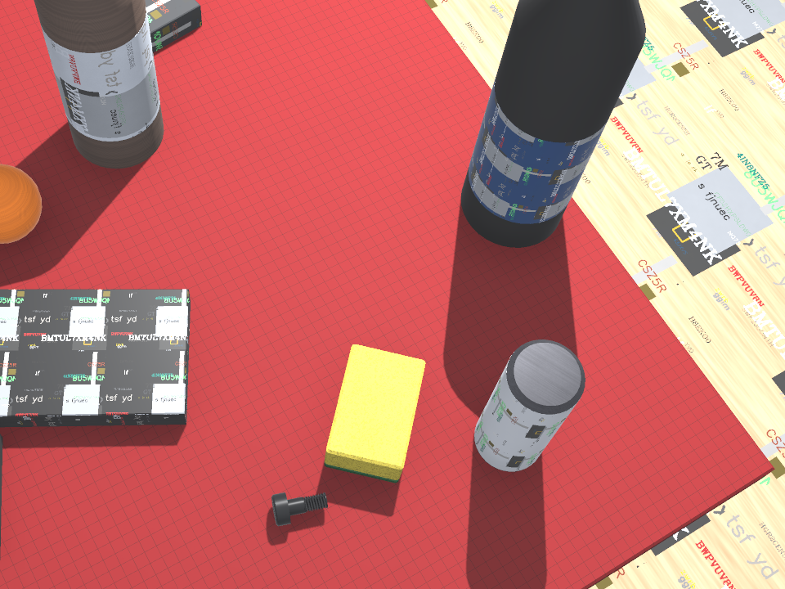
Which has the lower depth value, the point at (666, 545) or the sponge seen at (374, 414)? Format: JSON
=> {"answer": "sponge seen at (374, 414)"}
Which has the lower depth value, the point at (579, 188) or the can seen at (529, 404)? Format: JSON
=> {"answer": "can seen at (529, 404)"}
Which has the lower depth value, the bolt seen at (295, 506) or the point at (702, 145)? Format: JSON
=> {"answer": "bolt seen at (295, 506)"}
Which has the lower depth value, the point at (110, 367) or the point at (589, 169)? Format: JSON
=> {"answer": "point at (110, 367)"}
